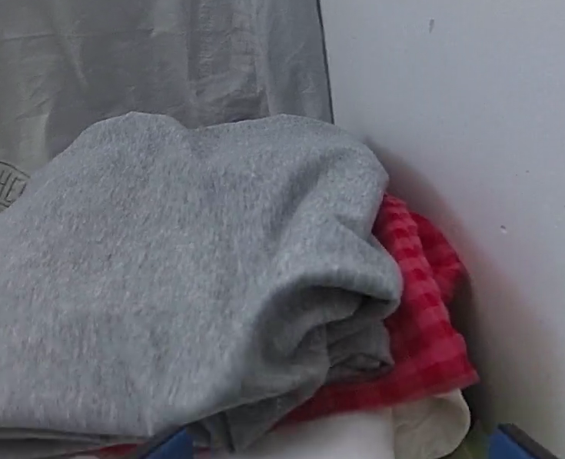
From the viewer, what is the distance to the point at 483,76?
20.6 centimetres

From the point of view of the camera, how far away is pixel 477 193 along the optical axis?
9.36 inches

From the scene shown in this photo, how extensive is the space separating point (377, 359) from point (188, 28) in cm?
34.6

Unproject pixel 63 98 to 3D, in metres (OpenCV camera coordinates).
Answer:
(-0.188, -0.114, 0.457)

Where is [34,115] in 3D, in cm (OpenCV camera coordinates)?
(-21.5, -10.1, 45.6)

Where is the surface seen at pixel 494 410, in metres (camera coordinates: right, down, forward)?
(0.110, 0.093, 0.273)

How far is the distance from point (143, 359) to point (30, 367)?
0.147 feet

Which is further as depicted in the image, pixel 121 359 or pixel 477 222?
pixel 477 222

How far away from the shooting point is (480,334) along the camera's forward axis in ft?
0.884

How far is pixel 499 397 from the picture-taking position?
26.6cm

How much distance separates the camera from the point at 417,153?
0.294 meters

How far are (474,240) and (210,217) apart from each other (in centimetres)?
12.0

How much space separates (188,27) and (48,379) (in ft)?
1.101

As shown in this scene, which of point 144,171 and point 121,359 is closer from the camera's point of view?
point 121,359

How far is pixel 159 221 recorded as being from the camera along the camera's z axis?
0.258 metres

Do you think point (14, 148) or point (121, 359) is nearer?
point (121, 359)

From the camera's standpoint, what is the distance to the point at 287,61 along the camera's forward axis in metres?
0.415

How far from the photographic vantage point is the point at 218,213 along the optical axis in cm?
25.5

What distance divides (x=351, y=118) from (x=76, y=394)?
0.275 metres

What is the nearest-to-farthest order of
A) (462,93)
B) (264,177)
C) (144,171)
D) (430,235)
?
1. (462,93)
2. (430,235)
3. (264,177)
4. (144,171)

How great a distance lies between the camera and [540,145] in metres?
0.182

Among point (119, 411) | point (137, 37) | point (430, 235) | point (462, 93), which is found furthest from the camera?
point (137, 37)

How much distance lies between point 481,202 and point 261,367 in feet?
0.416
